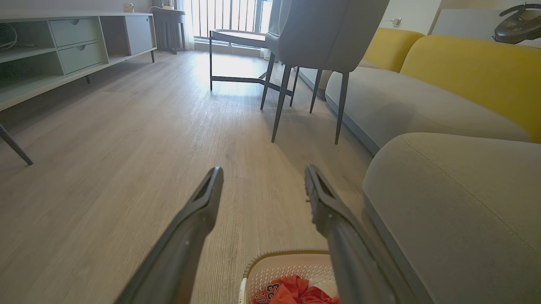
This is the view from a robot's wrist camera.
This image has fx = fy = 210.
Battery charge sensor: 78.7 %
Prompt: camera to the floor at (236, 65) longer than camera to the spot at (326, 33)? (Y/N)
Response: Y.

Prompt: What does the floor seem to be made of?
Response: Wood or wood-look planks

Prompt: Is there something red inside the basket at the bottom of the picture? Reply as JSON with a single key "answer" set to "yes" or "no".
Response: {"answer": "yes"}

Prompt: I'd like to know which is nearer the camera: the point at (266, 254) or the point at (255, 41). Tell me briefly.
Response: The closer one is the point at (266, 254).

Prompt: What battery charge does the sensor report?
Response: The sensor reports a battery charge of 78.7 %.

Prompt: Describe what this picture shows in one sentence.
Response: A gripper's two dark fingers reach into a living room with a sofa on the right, a grey chair ahead, a low cabinet on the left and a basket holding red cloth below.

